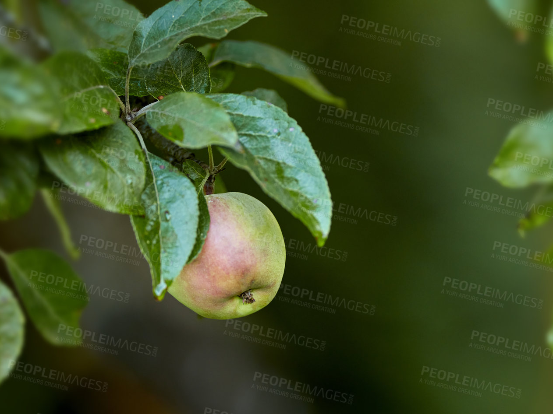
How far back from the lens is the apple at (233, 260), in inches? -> around 13.6 in
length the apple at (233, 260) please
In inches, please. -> around 2.5 in
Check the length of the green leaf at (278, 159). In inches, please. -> around 3.1 in
